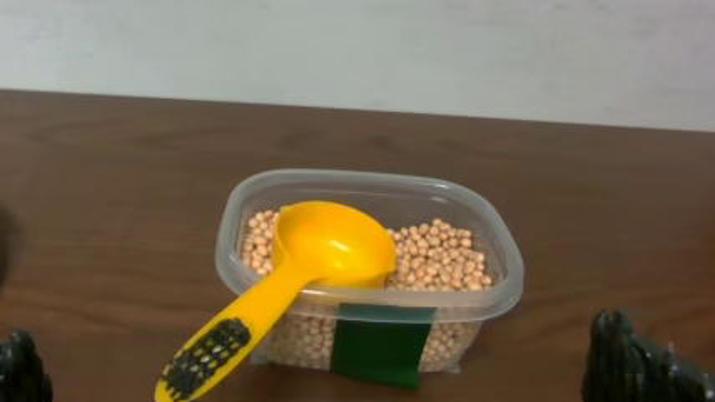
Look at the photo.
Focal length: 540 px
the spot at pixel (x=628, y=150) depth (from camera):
23.9 inches
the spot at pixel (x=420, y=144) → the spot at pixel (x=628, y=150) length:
9.1 inches
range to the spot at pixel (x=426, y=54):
23.4 inches
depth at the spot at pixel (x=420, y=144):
22.1 inches
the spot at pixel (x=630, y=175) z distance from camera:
22.0 inches
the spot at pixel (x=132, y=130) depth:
20.2 inches
